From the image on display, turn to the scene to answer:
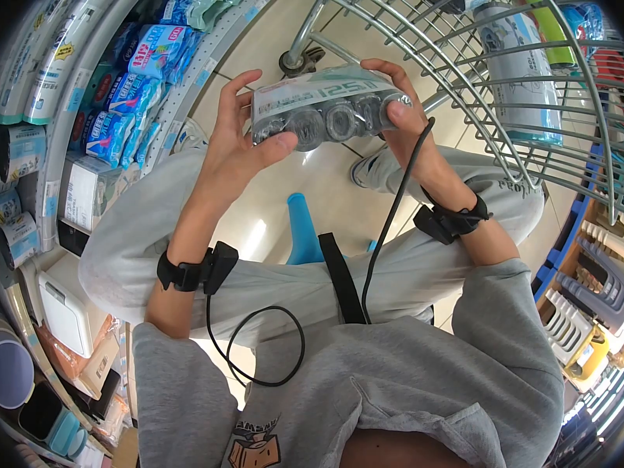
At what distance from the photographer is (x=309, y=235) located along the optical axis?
58.8 cm

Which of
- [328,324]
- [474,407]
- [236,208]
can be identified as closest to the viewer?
[474,407]

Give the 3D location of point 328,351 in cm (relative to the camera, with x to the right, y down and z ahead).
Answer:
(2.0, 14.3, 26.8)

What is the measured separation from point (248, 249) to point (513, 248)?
0.72 metres

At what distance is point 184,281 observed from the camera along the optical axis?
23.5 cm

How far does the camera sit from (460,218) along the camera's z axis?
10.51 inches

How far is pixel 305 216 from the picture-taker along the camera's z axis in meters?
0.65

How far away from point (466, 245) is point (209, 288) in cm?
37.1

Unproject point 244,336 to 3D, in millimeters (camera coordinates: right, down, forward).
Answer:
(-114, 171, 366)

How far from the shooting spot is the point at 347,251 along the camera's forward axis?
0.82 metres

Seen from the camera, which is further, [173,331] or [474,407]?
[173,331]

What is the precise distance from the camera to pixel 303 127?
179 millimetres

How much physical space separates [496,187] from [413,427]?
0.36 m

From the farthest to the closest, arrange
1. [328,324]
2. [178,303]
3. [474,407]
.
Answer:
1. [328,324]
2. [178,303]
3. [474,407]

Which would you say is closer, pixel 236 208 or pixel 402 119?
pixel 402 119

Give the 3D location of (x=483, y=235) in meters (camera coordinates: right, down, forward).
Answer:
(0.227, 0.002, 0.261)

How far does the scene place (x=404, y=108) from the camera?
0.17m

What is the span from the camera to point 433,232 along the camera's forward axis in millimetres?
320

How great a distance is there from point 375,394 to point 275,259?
63.9cm

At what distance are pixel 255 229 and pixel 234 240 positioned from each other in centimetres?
8.4

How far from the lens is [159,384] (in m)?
0.17

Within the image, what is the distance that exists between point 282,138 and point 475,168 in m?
0.38

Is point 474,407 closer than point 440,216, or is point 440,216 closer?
point 474,407
